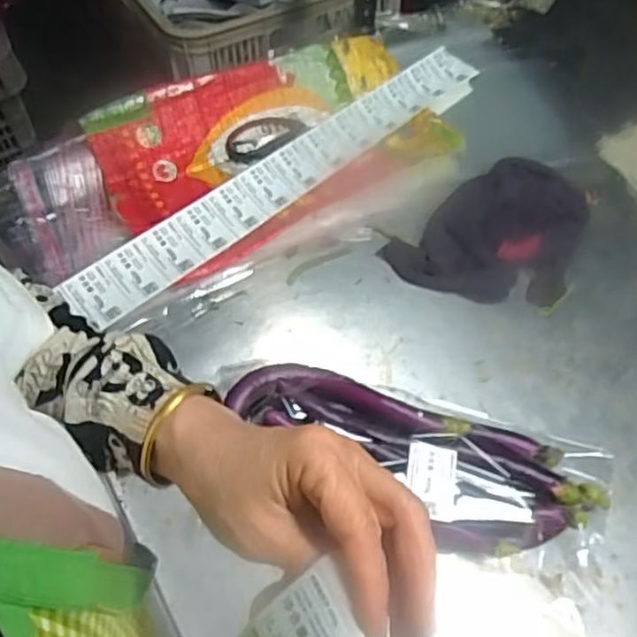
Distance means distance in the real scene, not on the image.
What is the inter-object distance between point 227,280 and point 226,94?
0.217 meters

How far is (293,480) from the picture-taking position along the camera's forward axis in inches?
11.82

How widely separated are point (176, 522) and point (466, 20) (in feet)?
2.220

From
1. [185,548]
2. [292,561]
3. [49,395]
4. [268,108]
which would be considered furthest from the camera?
[268,108]

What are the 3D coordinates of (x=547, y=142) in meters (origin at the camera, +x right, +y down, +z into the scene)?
(0.264, -0.203, 0.766)

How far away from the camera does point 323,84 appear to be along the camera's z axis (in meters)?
0.748

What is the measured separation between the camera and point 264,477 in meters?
0.306

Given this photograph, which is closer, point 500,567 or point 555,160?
point 500,567

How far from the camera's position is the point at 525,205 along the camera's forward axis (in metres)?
0.682

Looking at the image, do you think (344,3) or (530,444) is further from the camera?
(344,3)

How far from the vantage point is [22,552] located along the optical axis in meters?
0.271

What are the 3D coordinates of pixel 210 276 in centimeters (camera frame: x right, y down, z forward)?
(-10.5, -4.1, 64.2)

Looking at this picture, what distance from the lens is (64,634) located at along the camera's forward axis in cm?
28.0

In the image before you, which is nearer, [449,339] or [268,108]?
[449,339]

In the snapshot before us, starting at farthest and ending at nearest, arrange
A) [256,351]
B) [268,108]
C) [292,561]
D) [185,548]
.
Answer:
[268,108] > [256,351] > [185,548] > [292,561]

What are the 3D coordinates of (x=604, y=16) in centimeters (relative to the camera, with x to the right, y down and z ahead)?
(37.7, -39.9, 86.9)

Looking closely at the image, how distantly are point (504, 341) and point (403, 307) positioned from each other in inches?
4.10

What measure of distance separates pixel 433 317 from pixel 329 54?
325 mm

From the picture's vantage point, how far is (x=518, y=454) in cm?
59.3

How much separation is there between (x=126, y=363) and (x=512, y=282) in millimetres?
444

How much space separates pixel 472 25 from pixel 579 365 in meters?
0.451

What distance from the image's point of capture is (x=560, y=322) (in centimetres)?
67.7

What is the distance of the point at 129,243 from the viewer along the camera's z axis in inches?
24.81
